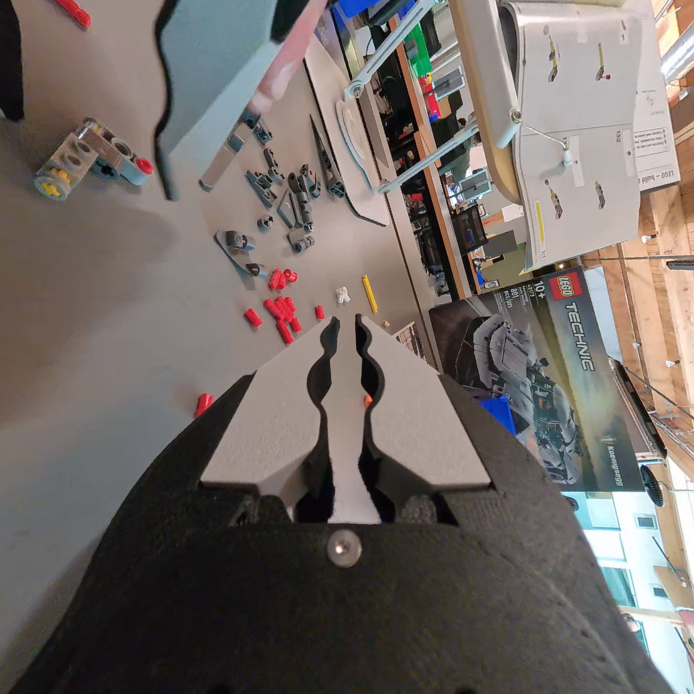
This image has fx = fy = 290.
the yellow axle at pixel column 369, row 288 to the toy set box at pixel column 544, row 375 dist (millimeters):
400
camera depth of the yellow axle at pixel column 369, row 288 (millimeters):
323
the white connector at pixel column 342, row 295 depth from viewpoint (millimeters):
257
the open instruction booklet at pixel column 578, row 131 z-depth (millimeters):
318
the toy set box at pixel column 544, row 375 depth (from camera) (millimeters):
519
